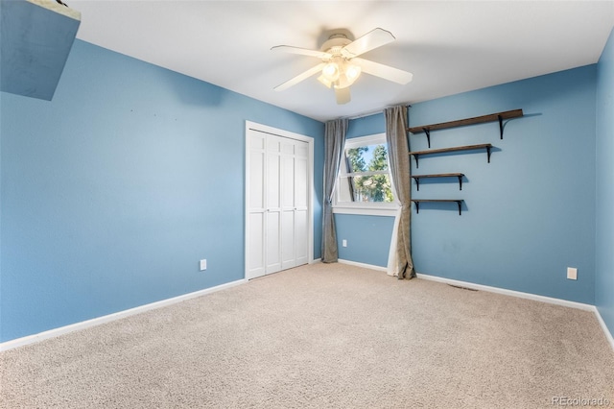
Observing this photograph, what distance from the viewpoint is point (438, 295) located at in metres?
3.15

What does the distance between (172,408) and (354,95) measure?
3.47m

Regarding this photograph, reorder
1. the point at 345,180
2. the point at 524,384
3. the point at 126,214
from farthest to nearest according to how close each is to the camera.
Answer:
the point at 345,180 → the point at 126,214 → the point at 524,384

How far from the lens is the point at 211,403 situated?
4.90 feet

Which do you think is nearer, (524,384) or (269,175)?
(524,384)

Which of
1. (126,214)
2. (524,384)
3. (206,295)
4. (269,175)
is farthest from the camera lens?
(269,175)

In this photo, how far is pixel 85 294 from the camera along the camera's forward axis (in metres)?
2.36

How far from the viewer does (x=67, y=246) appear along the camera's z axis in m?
2.27

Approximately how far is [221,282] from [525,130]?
3.86 meters

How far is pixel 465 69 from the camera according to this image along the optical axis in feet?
9.34

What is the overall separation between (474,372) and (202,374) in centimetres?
169

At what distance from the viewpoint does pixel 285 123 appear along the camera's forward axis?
4.14 metres

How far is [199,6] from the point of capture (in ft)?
6.31

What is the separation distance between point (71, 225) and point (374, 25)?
9.39ft

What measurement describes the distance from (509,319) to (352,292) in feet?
4.89

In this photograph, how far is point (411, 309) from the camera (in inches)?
108

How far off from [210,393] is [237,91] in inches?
123

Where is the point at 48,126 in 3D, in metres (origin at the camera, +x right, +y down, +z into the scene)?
(-2.01, -0.61, 2.18)

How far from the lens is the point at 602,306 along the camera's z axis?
243 centimetres

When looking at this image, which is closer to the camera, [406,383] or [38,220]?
[406,383]

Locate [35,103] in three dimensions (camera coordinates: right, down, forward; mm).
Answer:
(-2048, -762, 2113)

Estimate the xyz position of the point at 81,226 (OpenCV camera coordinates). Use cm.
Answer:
(-188, 18, 234)

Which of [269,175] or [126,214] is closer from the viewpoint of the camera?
[126,214]
